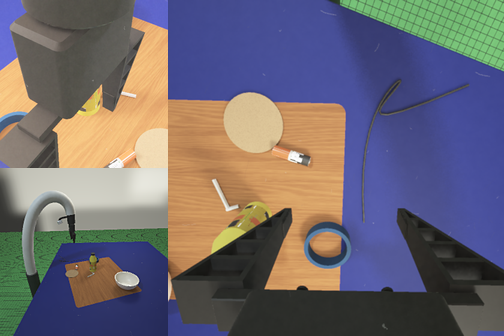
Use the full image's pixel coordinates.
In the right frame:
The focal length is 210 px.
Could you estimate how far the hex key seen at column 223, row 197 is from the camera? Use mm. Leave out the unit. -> 399
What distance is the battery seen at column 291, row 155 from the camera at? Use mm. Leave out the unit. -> 362
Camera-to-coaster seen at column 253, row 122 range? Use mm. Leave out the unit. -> 361
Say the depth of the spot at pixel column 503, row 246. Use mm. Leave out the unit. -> 425
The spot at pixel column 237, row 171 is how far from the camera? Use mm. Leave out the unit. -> 390
